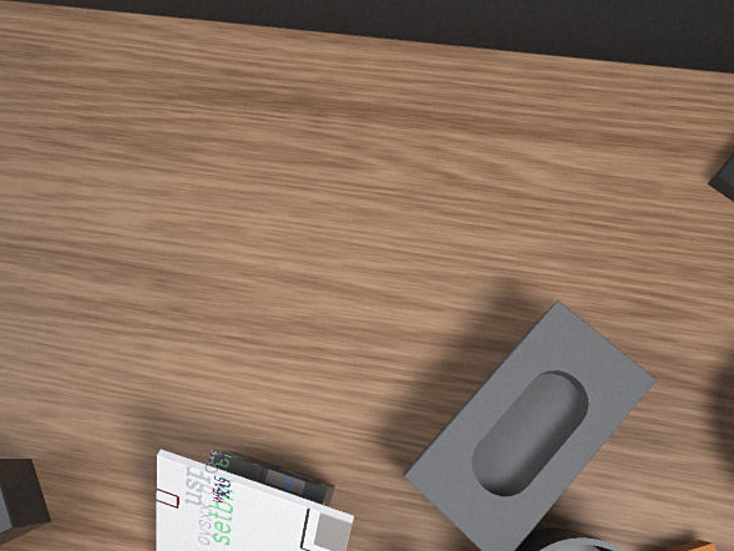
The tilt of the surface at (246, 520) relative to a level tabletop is 48°.
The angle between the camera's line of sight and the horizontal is 76°.
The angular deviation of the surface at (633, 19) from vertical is 0°.
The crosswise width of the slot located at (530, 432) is 32 mm.
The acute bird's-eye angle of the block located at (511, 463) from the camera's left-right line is 48°.
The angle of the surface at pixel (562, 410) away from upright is 90°.
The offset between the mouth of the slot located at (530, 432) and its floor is 15 mm.
